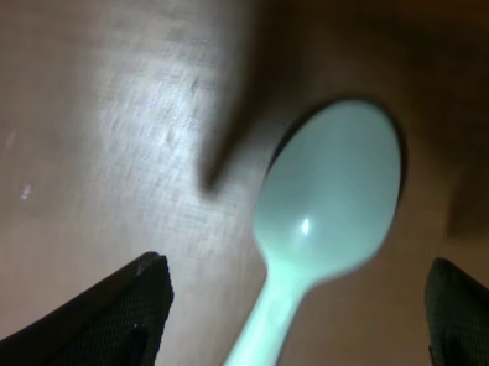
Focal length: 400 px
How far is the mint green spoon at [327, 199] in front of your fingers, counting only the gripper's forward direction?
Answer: Approx. 0.010 m.
